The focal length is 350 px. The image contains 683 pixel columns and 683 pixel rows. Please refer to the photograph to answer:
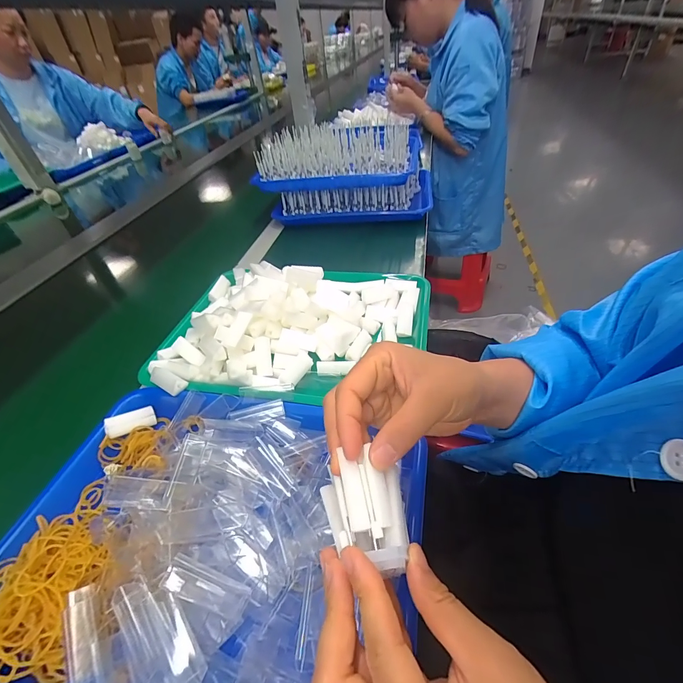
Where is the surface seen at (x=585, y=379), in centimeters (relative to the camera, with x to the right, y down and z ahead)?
(19.7, 3.1, 28.1)

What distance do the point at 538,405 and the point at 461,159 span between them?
3.940 ft

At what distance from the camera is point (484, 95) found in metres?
1.038

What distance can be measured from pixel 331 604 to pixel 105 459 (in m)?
0.295

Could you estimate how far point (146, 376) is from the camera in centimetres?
40.7

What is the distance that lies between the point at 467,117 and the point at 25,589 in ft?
4.403

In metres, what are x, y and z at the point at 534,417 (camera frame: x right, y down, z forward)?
(0.146, 0.057, 0.263)

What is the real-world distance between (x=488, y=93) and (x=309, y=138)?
637 mm

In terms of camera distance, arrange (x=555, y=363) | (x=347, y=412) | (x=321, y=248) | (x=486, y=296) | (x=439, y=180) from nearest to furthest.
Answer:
1. (x=347, y=412)
2. (x=555, y=363)
3. (x=321, y=248)
4. (x=439, y=180)
5. (x=486, y=296)

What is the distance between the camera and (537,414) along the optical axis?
261mm

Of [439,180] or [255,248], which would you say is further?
[439,180]

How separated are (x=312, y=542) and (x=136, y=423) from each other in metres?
0.230

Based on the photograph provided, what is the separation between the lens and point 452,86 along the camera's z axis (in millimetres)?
1047

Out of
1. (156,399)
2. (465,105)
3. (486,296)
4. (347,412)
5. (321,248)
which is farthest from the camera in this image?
(486,296)

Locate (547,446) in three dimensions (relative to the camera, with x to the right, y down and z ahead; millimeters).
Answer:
(153, 78, 259)

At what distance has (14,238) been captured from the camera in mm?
1176

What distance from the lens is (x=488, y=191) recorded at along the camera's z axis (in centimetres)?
132.1

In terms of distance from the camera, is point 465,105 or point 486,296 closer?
point 465,105

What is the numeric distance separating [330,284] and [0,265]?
53.08 inches

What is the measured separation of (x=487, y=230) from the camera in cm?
140.1

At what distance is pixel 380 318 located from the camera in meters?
0.465

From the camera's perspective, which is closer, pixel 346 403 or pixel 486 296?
pixel 346 403

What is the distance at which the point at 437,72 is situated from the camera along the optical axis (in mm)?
1138
